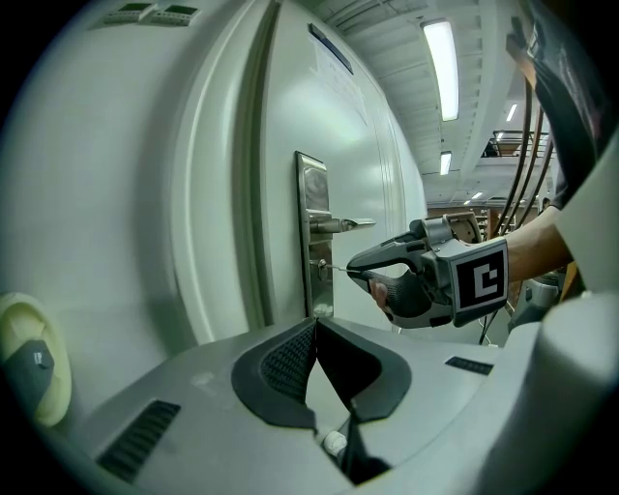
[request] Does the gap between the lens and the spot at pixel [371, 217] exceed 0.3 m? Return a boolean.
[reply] True
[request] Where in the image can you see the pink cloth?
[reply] I can't tell, because I don't see any pink cloth.
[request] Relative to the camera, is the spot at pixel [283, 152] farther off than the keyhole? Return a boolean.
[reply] False
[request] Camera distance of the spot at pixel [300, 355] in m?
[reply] Looks like 0.080 m.
